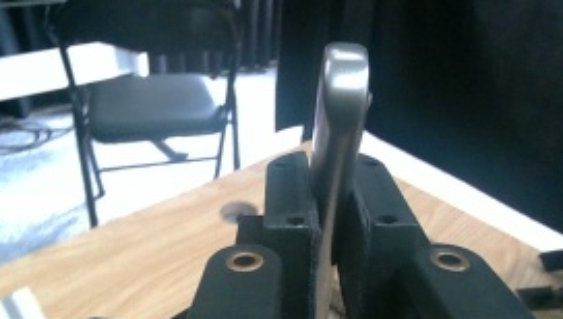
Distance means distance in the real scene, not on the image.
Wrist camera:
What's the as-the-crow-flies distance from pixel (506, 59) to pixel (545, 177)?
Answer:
Roughly 0.4 m.
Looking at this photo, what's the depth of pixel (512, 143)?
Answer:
Roughly 1.3 m.
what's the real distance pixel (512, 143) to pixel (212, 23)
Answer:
Roughly 0.9 m.
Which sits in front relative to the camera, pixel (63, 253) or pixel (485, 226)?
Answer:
Pixel (63, 253).
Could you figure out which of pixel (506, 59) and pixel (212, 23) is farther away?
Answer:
Pixel (506, 59).
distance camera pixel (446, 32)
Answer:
Roughly 1.4 m.
